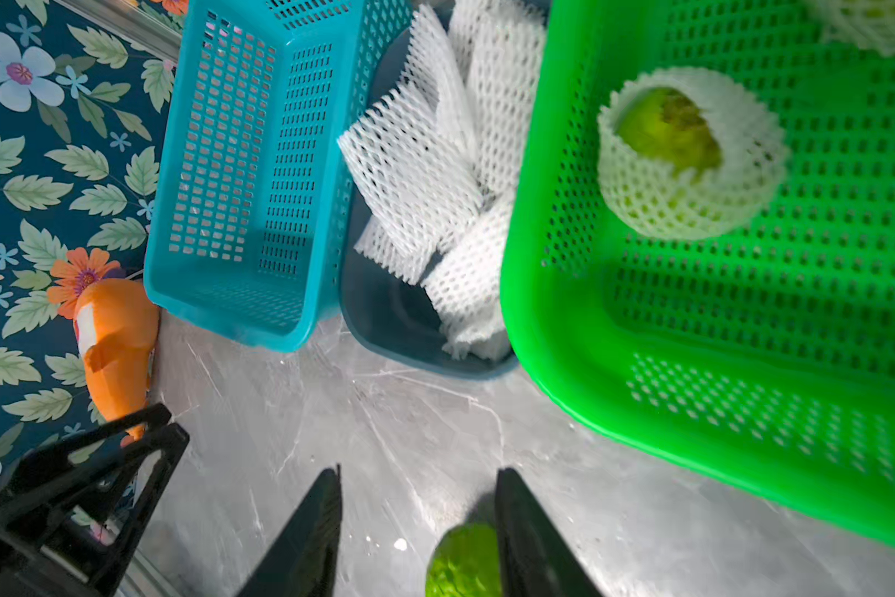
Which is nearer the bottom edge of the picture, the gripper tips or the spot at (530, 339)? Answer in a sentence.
The gripper tips are nearer the bottom of the picture than the spot at (530, 339).
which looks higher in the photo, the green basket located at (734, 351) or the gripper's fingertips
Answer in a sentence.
In the photo, the green basket located at (734, 351) appears higher than the gripper's fingertips.
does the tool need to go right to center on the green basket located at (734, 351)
yes
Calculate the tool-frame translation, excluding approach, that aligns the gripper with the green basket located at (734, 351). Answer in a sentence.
The sideways and vertical offset from the gripper's axis to the green basket located at (734, 351) is 7.4 in right and 1.7 in down.
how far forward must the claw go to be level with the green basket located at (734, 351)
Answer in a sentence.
Along the gripper's pointing direction, the green basket located at (734, 351) lies ahead of the fingertips by 4.5 in.
